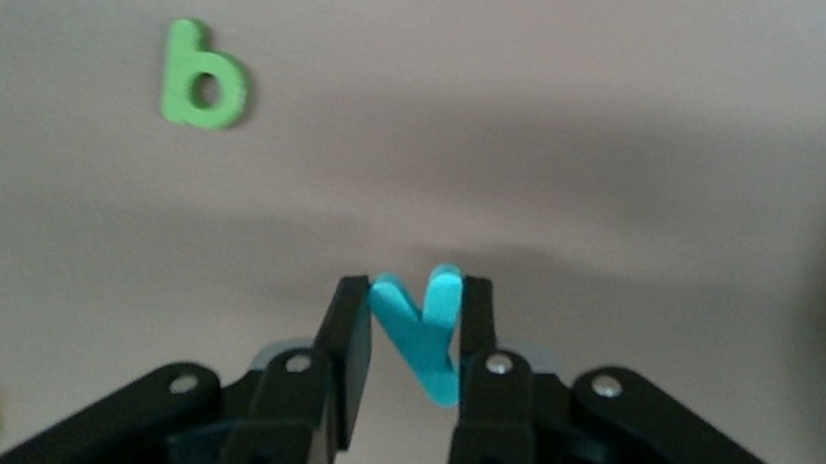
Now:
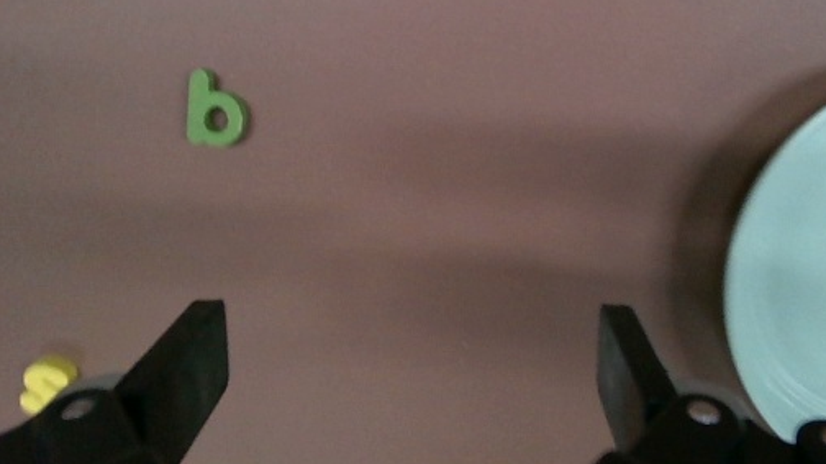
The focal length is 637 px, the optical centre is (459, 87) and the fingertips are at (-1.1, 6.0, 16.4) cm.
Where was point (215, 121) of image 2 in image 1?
[204, 92]
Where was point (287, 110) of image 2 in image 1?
[305, 83]
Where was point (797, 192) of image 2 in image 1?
out of view
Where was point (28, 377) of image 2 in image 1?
out of view
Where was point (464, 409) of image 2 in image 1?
out of view
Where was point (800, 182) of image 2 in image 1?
out of view
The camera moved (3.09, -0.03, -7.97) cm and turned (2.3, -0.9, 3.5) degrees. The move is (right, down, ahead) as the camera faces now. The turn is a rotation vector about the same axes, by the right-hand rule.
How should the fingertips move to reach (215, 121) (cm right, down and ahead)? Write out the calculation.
In image 1: (204, 92)
Lens distortion: small
Corrected for the turn = (204, 92) rotated by (-2.3, 0.9, -3.5) degrees = (217, 133)
Shift in y = 133 - 121 = 12 px
Pixels from centre = 133 - 87 = 46 px
Depth = (focal length * move down - pixels from centre * move ahead) / shift = (637 * (-0.03) - 46 * (-7.97)) / 12 = (-19.11 - (-366.62)) / 12 = 347.51 / 12 = 29.0 cm
Right of the camera = (x - centre x) * depth / focal length = (215 - 459) * 29.0 / 637 = -11.1 cm
Down from the camera = (y - centre y) * depth / focal length = (121 - 87) * 29.0 / 637 = 1.5 cm
From the fingertips = (right, down, depth) - fingertips = (-11.1, 1.5, 29.0) - (-1.1, 6.0, 16.4) = (-10.0, -4.5, 12.6) cm
Is that point where the fingertips would close? no
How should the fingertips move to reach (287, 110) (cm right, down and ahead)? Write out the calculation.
In image 1: (305, 83)
Lens distortion: small
Corrected for the turn = (305, 83) rotated by (-2.3, 0.9, -3.5) degrees = (316, 118)
Shift in x = 316 - 287 = 29 px
Pixels from centre = 316 - 459 = -143 px
Depth = (focal length * move right - pixels from centre * move ahead) / shift = (637 * 3.09 - (-143) * (-7.97)) / 29 = (1968.33 - 1139.71) / 29 = 828.62 / 29 = 28.6 cm
Right of the camera = (x - centre x) * depth / focal length = (287 - 459) * 28.6 / 637 = -7.7 cm
Down from the camera = (y - centre y) * depth / focal length = (110 - 87) * 28.6 / 637 = 1.0 cm
From the fingertips = (right, down, depth) - fingertips = (-7.7, 1.0, 28.6) - (-1.1, 6.0, 16.4) = (-6.6, -5.0, 12.2) cm
Is that point where the fingertips would close? no
